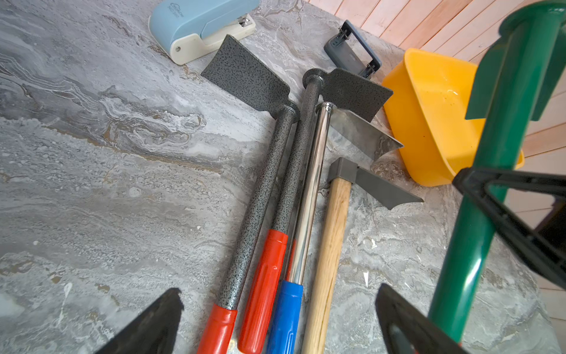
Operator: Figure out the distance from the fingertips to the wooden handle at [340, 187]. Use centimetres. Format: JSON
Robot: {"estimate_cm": 19.7}
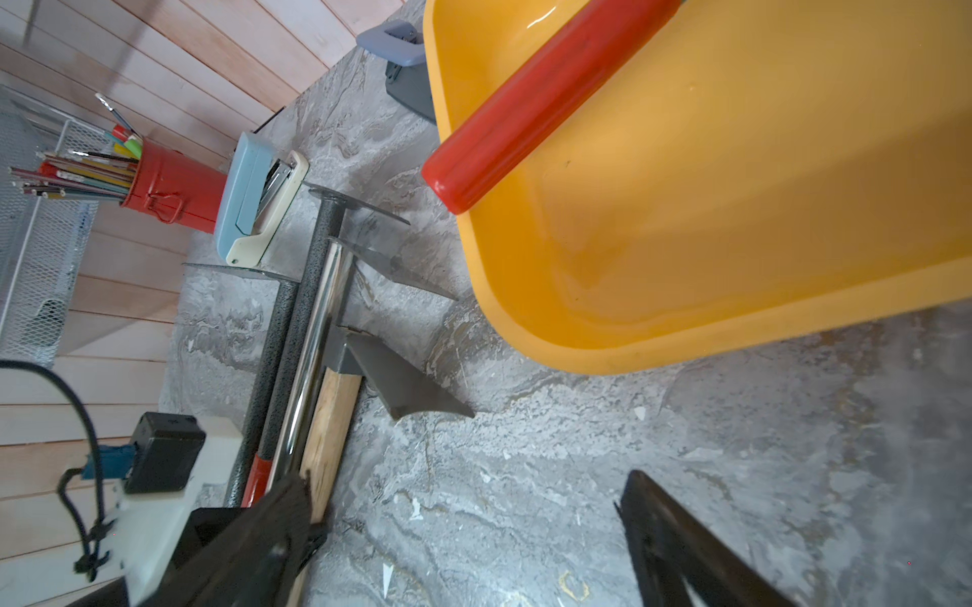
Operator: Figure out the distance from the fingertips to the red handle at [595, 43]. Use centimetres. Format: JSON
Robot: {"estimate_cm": 14.8}
